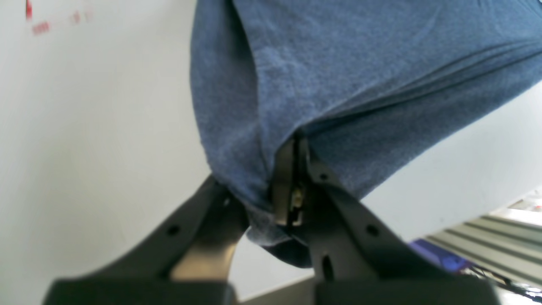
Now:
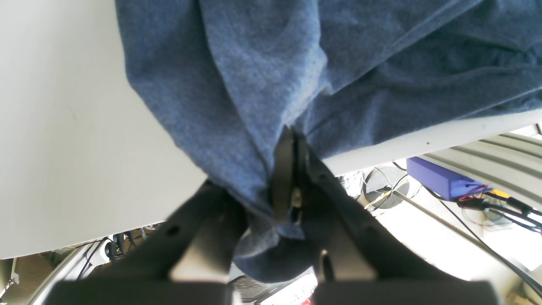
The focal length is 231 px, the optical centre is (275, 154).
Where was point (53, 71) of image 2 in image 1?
[121, 201]
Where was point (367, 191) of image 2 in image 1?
hidden
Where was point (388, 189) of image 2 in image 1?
hidden
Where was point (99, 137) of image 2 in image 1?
hidden
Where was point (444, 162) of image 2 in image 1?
[434, 240]
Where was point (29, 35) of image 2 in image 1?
[109, 178]
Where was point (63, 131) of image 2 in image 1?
[120, 243]
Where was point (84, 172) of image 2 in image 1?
hidden
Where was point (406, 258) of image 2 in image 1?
on the gripper
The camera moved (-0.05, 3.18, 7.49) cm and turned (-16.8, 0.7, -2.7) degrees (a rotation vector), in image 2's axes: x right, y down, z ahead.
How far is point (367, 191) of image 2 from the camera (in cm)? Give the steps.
Match in image 1: hidden, so can't triangulate
Estimated depth ≈ 108.0 cm
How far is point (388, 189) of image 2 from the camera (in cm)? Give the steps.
Match in image 1: hidden, so can't triangulate
Estimated depth ≈ 107.6 cm
